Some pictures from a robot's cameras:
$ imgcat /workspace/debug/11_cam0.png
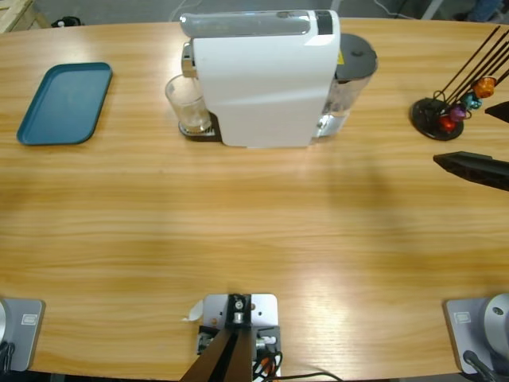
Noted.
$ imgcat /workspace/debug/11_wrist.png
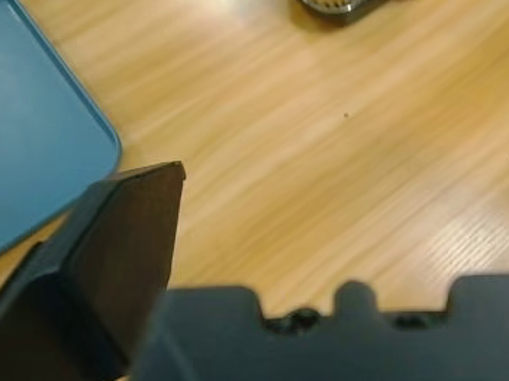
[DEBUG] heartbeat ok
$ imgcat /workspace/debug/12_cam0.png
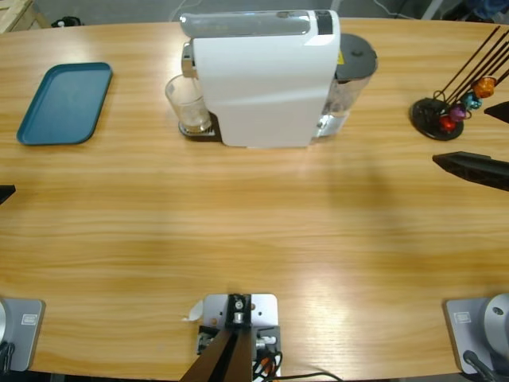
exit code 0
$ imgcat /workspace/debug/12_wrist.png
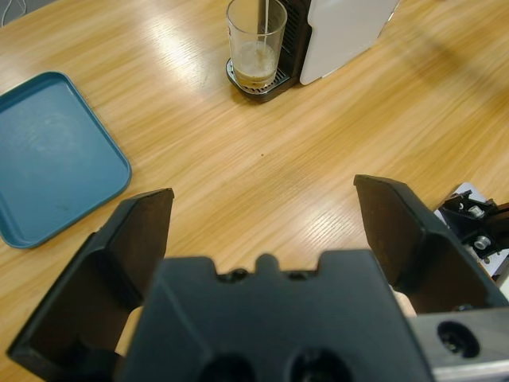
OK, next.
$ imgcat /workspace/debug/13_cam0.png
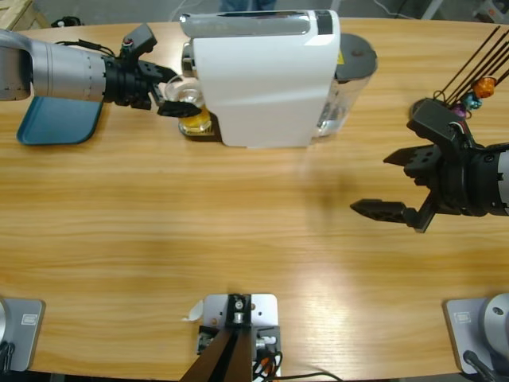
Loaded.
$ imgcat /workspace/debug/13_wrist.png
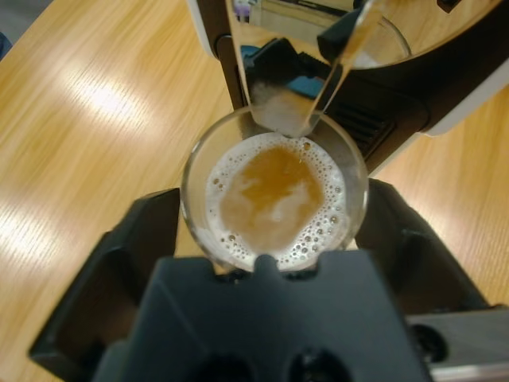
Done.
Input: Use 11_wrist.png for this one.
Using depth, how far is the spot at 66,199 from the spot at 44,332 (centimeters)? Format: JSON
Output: {"result_cm": 29.9}
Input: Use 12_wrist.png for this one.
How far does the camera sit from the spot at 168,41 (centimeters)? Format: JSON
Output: {"result_cm": 39.3}
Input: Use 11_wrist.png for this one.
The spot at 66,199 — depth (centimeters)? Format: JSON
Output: {"result_cm": 36.0}
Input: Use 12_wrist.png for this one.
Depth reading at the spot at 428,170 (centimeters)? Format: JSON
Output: {"result_cm": 36.1}
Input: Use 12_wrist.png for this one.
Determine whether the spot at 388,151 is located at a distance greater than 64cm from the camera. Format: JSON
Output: {"result": false}
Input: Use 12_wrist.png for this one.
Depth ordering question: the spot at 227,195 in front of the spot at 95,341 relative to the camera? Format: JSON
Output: {"result": false}
